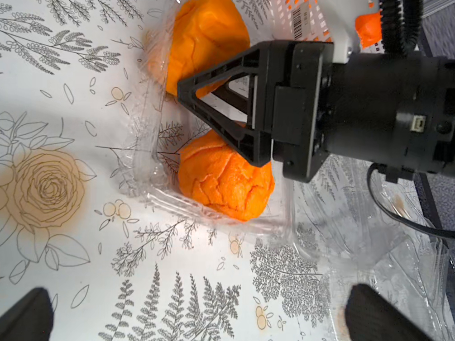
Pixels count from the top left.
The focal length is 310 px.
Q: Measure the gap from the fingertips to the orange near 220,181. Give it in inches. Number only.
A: 4.0
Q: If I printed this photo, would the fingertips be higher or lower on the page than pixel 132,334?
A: higher
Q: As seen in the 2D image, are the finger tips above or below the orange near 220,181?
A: below
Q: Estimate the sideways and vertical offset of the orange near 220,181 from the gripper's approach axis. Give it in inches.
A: 0.6 right and 1.1 down
